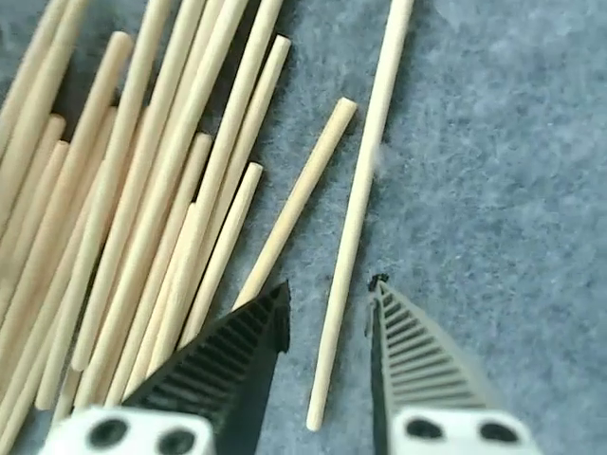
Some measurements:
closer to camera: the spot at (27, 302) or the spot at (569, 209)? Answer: spot at (569, 209)
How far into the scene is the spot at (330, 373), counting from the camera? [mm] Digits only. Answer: 154
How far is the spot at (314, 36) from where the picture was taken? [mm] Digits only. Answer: 124
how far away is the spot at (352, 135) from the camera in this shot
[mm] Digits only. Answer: 130
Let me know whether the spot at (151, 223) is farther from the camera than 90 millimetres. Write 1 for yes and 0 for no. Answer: 1
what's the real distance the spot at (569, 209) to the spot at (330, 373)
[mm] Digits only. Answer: 94
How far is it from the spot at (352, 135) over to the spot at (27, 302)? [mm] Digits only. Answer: 132
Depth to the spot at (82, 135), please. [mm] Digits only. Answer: 134
